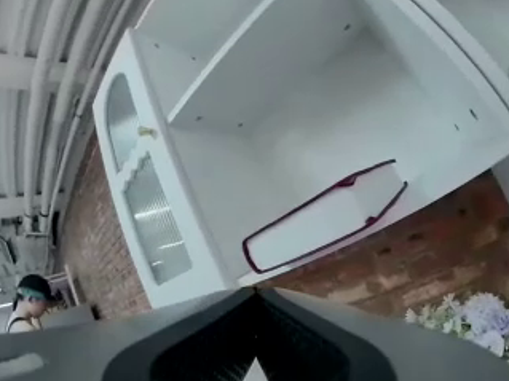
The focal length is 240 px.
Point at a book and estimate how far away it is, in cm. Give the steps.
Pixel: (326, 216)
Edge pixels: (312, 198), (340, 243)
Size in pixels = sqrt((340 - 312)**2 + (243 - 198)**2) = 53 px
Actual size ~ 4.8 cm
Distance from the camera = focal length * actual size / size in pixels = 240 * 4.8 / 53 = 21.7 cm
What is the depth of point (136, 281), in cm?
123.9
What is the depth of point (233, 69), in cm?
38.4
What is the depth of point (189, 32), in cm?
59.2
